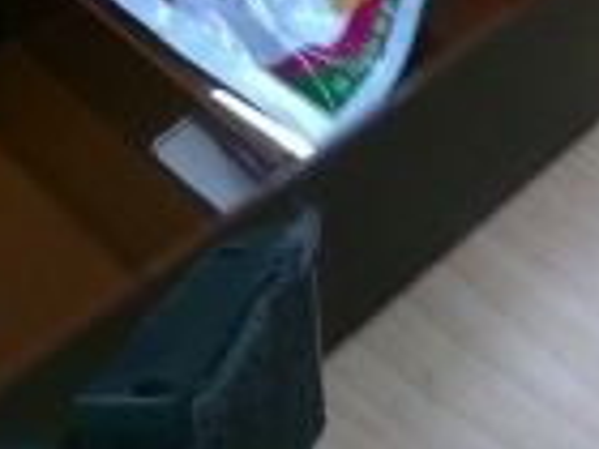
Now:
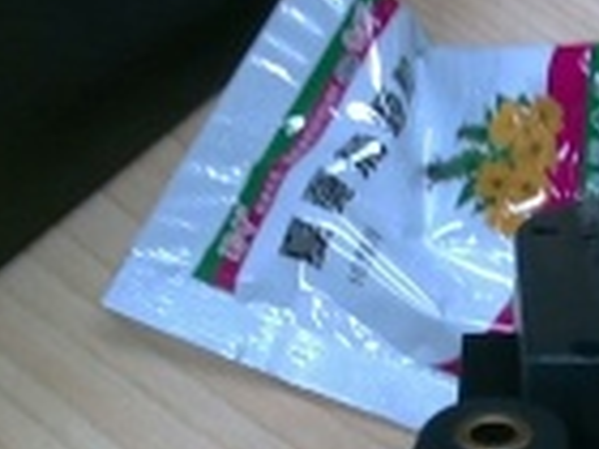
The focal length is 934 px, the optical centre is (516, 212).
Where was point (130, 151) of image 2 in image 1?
[380, 305]
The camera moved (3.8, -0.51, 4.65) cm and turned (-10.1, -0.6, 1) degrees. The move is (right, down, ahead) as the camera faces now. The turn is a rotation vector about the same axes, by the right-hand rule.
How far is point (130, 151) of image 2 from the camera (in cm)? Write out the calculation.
Match in image 1: (380, 305)
Lens distortion: small
Corrected for the turn = (380, 305) rotated by (10.1, 0.6, -1) degrees = (390, 142)
Shift in x = 390 - 130 = 260 px
Pixels from centre = 390 - 516 = -126 px
Depth = (focal length * move right - pixels from centre * move ahead) / shift = (934 * 3.8 - (-126) * 4.65) / 260 = (3549.2 - (-585.9)) / 260 = 4135.1 / 260 = 15.9 cm
